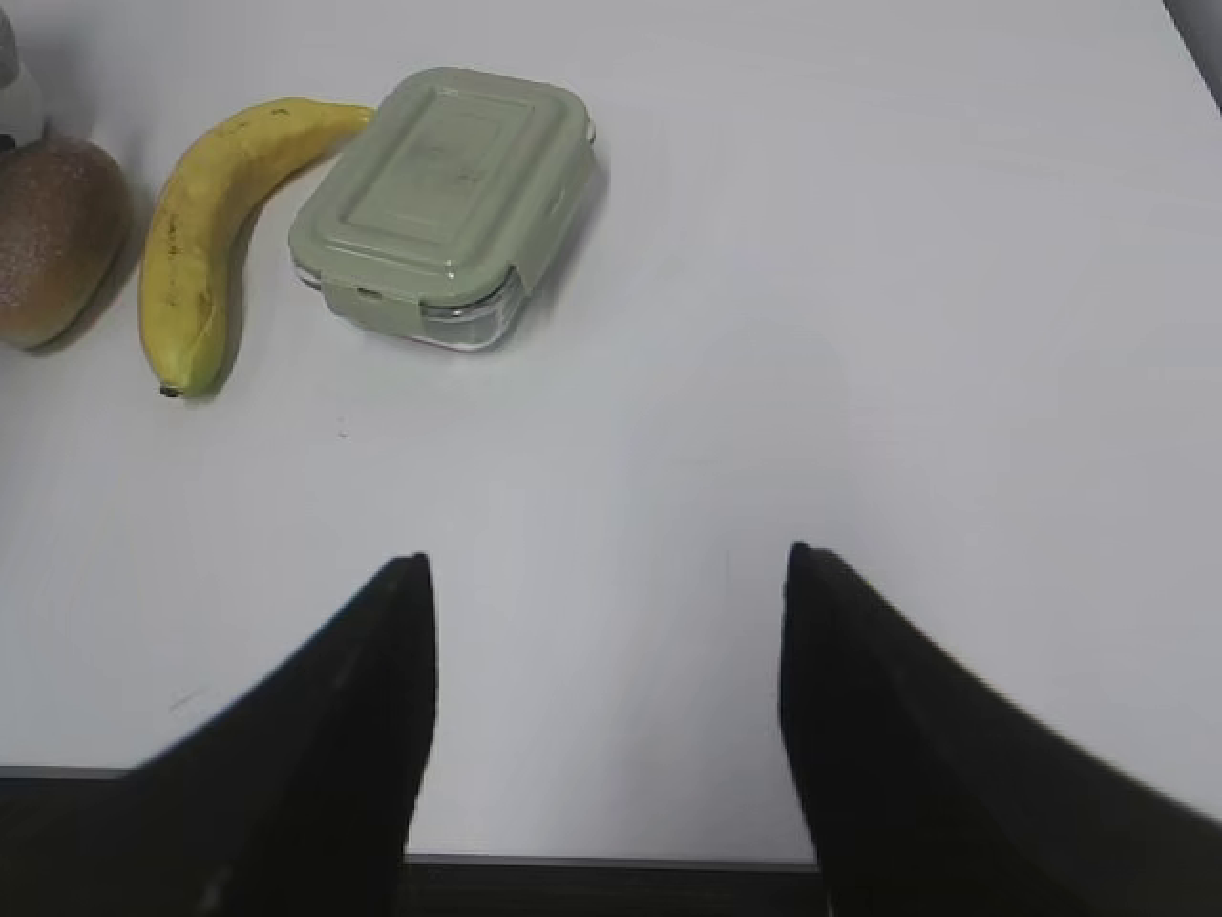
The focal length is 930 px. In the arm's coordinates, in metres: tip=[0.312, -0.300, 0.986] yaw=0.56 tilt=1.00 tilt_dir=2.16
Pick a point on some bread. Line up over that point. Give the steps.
Bread: pixel (65, 205)
Spot straight below the gripper: (621, 874)
Gap right in the image ≈ -0.246 m
Gap up in the image ≈ 0.274 m
Image right, in the arm's axes = (cos(yaw), sin(yaw)) = (cos(0.56), sin(0.56)) = (0.847, 0.531)
Image up, in the arm's axes = (-sin(yaw), cos(yaw)) = (-0.531, 0.847)
Move = gap right × image right + gap up × image up = -0.246 × (0.847, 0.531) + 0.274 × (-0.531, 0.847) = (-0.354, 0.101) m
Goal = tip + move = (0.312, -0.300) + (-0.354, 0.101) = (-0.042, -0.199) m
Distance to move = √((-0.354)² + 0.101²) = 0.368 m
Lined up before the move (within 0.02 m)? 0.368 ≥ 0.02, so no
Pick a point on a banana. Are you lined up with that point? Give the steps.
Banana: pixel (249, 153)
Spot straight below the gripper: (621, 874)
Gap right in the image ≈ -0.181 m
Gap up in the image ≈ 0.331 m
Image right, in the arm's axes = (cos(yaw), sin(yaw)) = (cos(0.56), sin(0.56)) = (0.847, 0.531)
Image up, in the arm's axes = (-sin(yaw), cos(yaw)) = (-0.531, 0.847)
Move = gap right × image right + gap up × image up = -0.181 × (0.847, 0.531) + 0.331 × (-0.531, 0.847) = (-0.329, 0.184) m
Goal = tip + move = (0.312, -0.300) + (-0.329, 0.184) = (-0.017, -0.116) m
Distance to move = √((-0.329)² + 0.184²) = 0.377 m
Lined up (within 0.02 m)? 0.377 ≥ 0.02, so no
